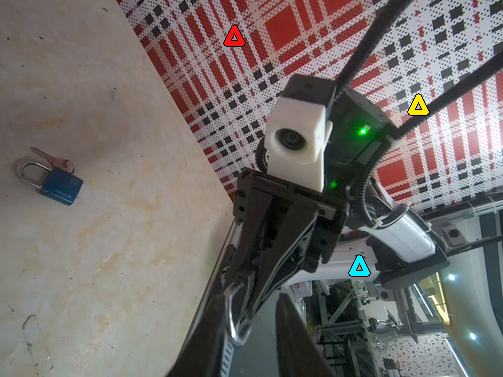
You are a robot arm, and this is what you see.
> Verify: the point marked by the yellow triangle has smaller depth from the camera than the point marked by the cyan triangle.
no
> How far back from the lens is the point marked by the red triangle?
55.8 cm
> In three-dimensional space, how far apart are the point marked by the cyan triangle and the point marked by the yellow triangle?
43.8 cm
